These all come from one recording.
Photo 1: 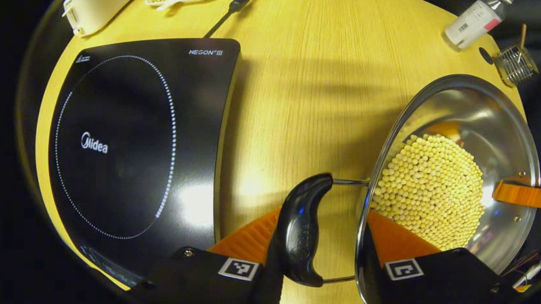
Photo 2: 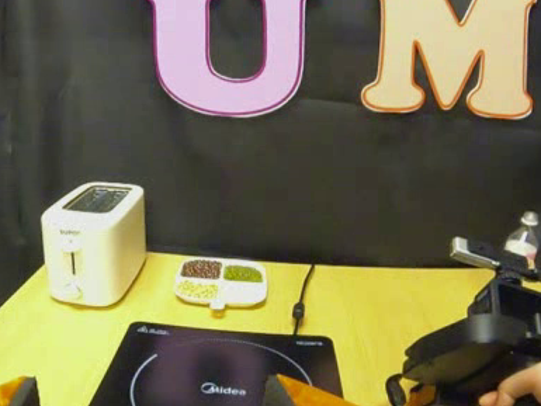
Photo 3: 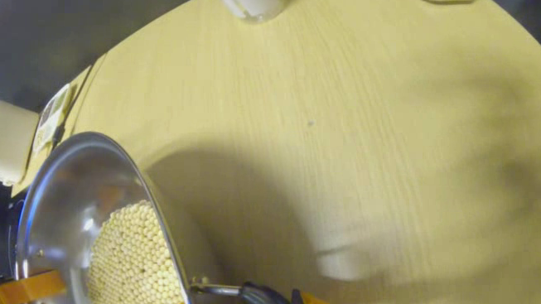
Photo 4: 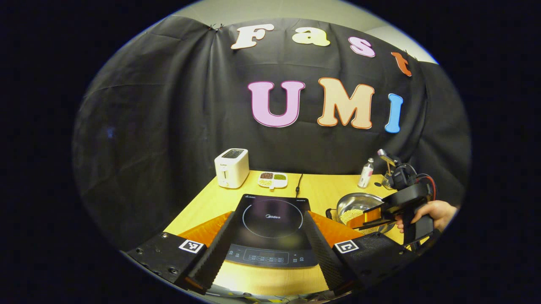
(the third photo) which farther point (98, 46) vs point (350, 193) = Point (98, 46).
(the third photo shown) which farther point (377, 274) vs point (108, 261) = Point (108, 261).
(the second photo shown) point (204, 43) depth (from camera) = 71.3 cm.
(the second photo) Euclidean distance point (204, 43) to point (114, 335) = 55.0 cm.
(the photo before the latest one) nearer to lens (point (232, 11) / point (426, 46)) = Point (426, 46).
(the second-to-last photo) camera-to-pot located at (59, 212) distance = 20.0 cm.
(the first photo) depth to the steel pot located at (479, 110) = 11.9 cm.
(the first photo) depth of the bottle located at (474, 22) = 13.4 cm.
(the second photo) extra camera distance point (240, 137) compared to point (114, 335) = 19.3 cm.
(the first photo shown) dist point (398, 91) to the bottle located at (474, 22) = 22.0 cm.
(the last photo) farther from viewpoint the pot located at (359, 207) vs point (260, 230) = The pot located at (359, 207).
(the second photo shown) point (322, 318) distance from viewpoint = 68.1 cm.
